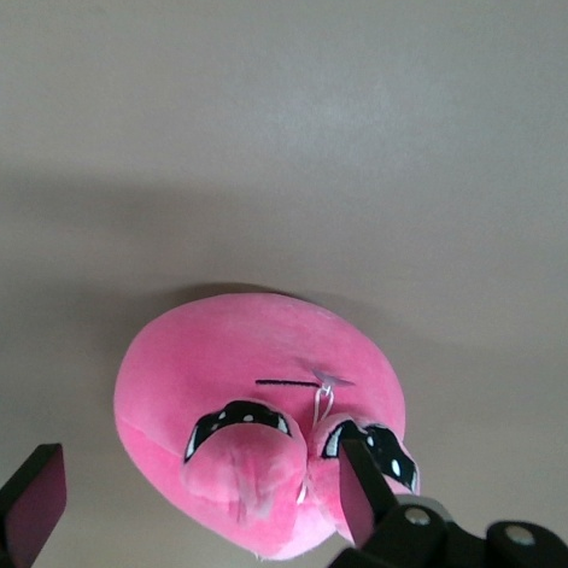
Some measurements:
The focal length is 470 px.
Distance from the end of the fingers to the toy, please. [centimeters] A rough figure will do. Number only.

6

